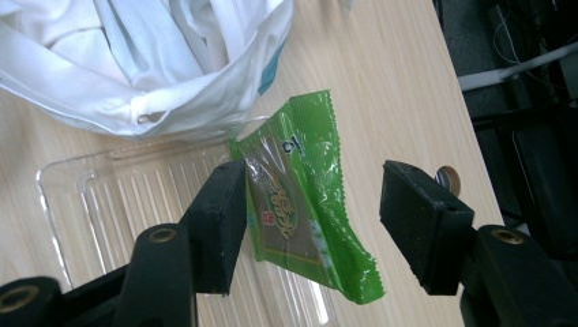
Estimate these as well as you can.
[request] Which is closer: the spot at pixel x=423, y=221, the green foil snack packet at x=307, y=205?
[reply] Looking at the spot at pixel x=423, y=221 and the green foil snack packet at x=307, y=205, what sits nearer the lens is the spot at pixel x=423, y=221.
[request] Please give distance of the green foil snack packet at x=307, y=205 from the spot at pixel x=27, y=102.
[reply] Taking depth into account, the green foil snack packet at x=307, y=205 and the spot at pixel x=27, y=102 are 23.7 centimetres apart.
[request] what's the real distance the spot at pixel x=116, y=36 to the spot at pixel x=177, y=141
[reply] The segment joining the spot at pixel x=116, y=36 and the spot at pixel x=177, y=141 has a length of 9.8 centimetres.
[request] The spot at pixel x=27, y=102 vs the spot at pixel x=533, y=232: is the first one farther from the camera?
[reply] No
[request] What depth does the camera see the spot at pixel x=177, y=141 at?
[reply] Along the camera's viewing axis, the spot at pixel x=177, y=141 is 26.9 centimetres out.
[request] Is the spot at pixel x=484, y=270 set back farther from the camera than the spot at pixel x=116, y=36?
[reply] No
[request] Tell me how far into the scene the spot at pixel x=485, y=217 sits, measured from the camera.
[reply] Judging by eye, the spot at pixel x=485, y=217 is 41.1 centimetres from the camera.
